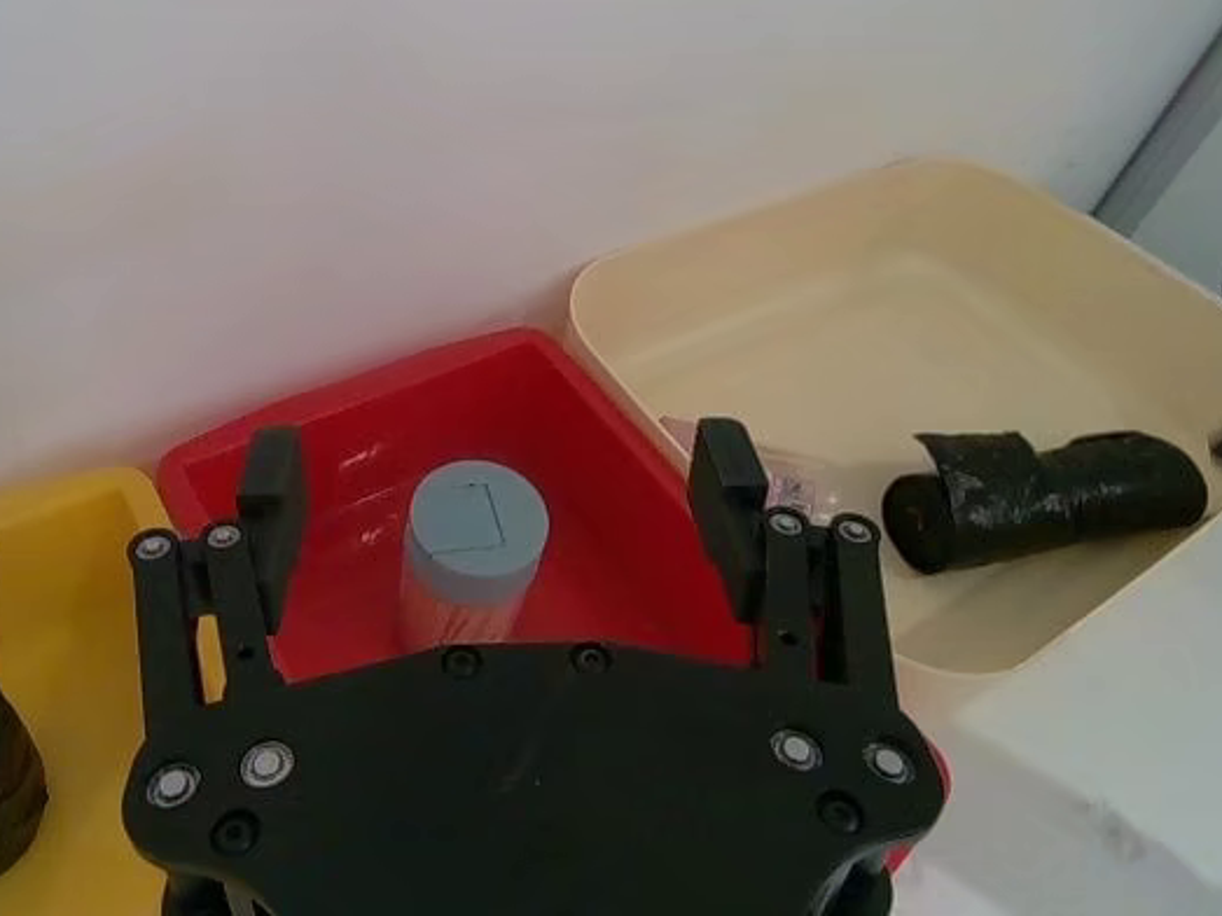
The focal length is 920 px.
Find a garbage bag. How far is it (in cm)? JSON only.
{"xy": [1045, 496], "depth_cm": 44.9}
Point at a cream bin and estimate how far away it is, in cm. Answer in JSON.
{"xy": [839, 300], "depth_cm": 60.9}
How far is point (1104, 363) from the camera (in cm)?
57.6
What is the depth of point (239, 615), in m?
0.140
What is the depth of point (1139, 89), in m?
0.764
